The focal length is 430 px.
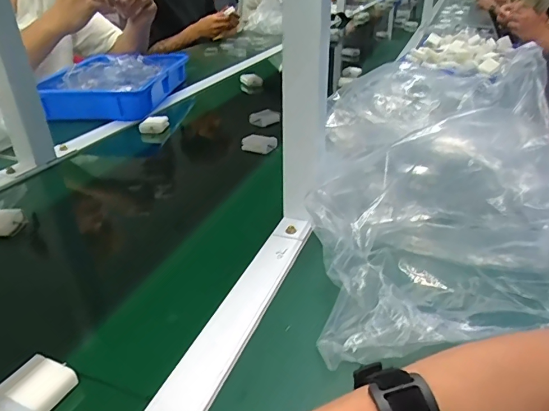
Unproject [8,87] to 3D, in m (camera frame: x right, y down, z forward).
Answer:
(-0.368, -0.164, 0.615)

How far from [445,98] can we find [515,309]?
39.3 centimetres

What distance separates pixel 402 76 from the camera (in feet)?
2.120

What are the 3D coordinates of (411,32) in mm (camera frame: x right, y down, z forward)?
(684, -863, 2118)

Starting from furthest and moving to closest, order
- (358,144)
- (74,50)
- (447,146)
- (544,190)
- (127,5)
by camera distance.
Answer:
(74,50) > (127,5) > (358,144) > (447,146) > (544,190)

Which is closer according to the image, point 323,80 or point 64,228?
point 323,80

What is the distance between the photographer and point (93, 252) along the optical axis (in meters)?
1.318

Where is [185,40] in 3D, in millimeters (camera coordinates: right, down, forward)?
(-331, -620, 1634)

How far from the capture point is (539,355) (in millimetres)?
270

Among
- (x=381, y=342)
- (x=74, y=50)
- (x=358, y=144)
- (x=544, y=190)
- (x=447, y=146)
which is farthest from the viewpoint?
(x=74, y=50)

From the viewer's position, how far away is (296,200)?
51.2 centimetres

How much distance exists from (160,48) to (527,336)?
1.627 meters

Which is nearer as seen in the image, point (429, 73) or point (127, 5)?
point (429, 73)

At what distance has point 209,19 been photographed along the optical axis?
5.089 ft

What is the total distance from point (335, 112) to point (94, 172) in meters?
0.656

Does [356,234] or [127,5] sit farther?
[127,5]

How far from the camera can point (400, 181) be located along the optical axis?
1.867 feet

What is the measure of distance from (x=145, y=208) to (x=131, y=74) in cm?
32.4

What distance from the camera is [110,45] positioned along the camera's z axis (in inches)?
46.79

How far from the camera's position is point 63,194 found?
2.352 feet

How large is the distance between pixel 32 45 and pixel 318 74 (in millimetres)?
627

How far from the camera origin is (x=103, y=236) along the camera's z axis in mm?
1371

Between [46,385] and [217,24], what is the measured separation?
1.463m
